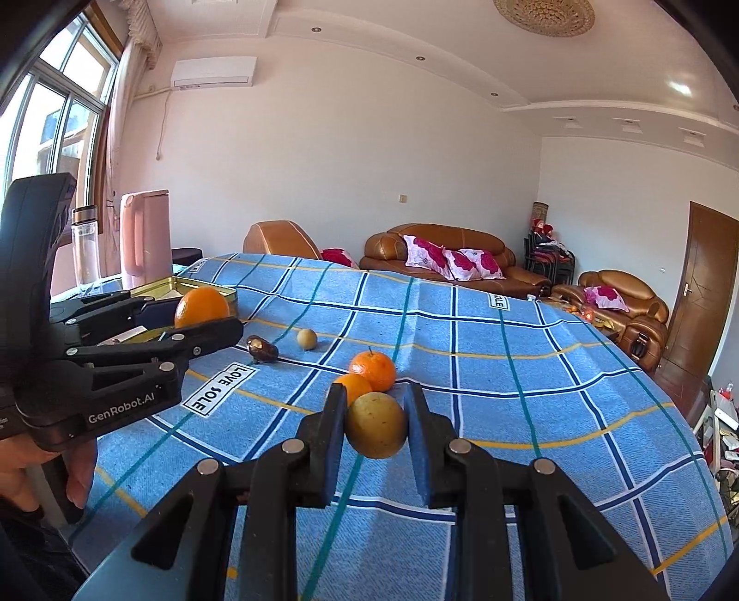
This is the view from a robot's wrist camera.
> If I'm looking through this camera, how far away is the point at 369,220 in meters? Answer in a sentence.
I'd say 2.84 metres.
> farther from camera: the point at 431,213 than the point at 289,146? Yes or no?
Yes
> Out of the point at 472,123 and the point at 318,423, which is closer in? Answer in a sentence.
The closer one is the point at 318,423.
> Check: the point at 609,391 nearer than 0.15 metres to camera? Yes or no?
No
> How far from the camera would you say the point at 357,165 is in meters? Tell me briefly.
Depth: 2.57 metres.
> how far the point at 289,146 from the point at 369,220
I need it in meters. Tell me briefly.
Around 1.13 metres, point to point.
